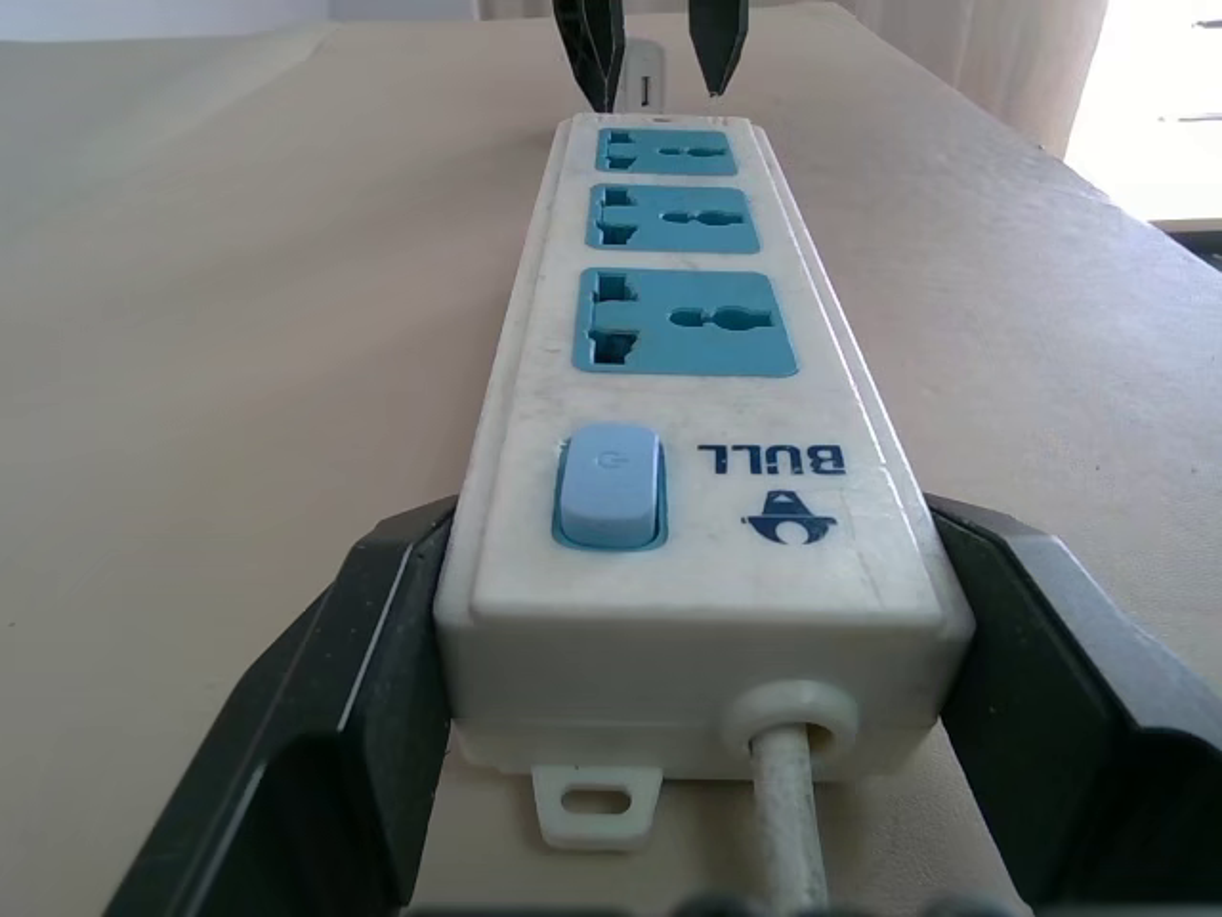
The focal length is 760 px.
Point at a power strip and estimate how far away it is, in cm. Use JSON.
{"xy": [697, 562], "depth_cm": 7.9}
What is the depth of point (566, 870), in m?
0.09
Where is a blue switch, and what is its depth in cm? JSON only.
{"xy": [613, 459], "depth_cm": 8.7}
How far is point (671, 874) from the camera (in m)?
0.09
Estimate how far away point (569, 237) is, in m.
0.14
